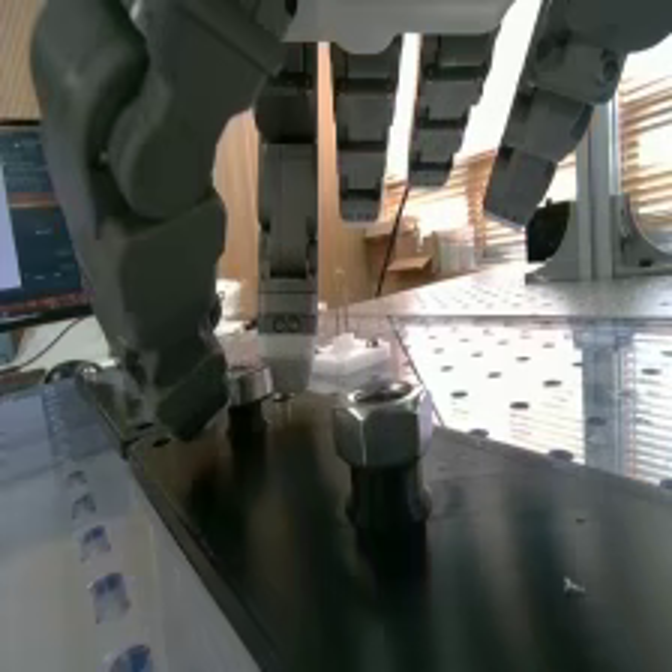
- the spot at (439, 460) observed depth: 0.103 meters
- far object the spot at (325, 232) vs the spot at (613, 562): The spot at (325, 232)
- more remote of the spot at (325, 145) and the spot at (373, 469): The spot at (325, 145)
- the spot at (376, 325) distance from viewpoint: 0.351 meters
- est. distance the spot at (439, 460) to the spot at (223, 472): 0.059 meters
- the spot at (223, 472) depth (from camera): 0.115 meters
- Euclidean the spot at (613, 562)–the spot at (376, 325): 0.289 meters
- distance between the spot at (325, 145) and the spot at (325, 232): 0.525 meters
